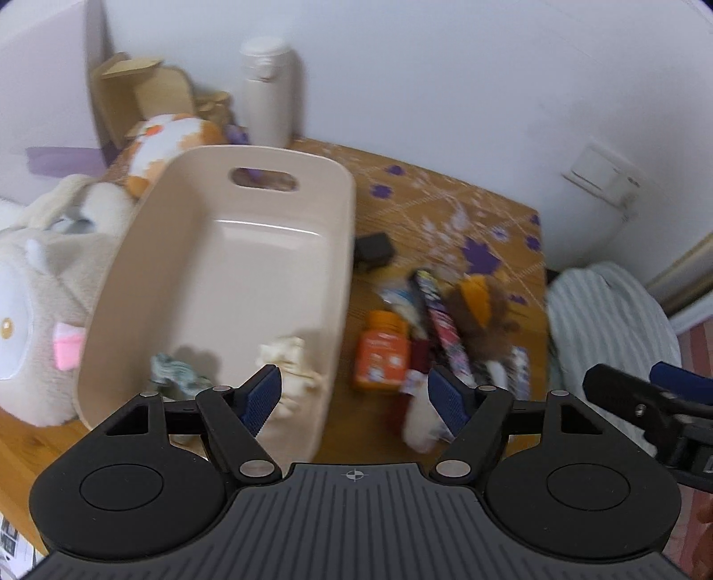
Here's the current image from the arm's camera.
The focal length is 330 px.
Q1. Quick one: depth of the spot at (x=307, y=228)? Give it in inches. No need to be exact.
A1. 16 in

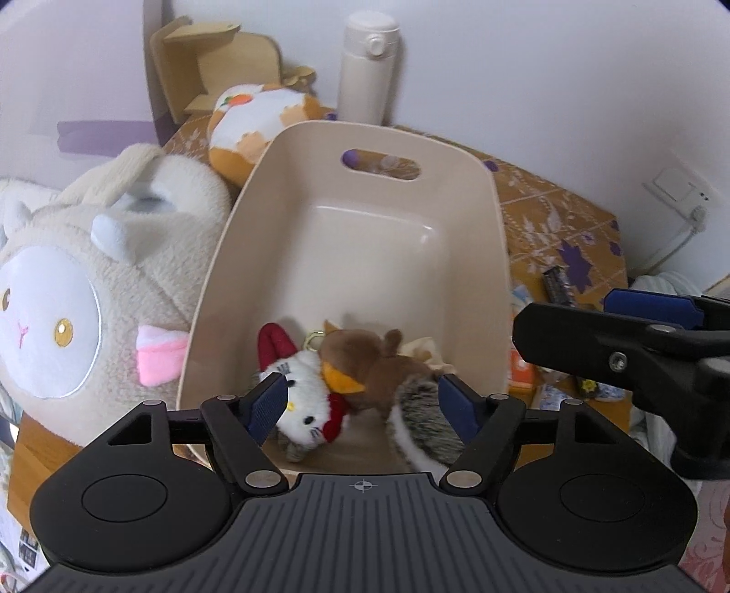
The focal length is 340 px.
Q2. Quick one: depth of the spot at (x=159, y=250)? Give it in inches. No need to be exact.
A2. 9 in

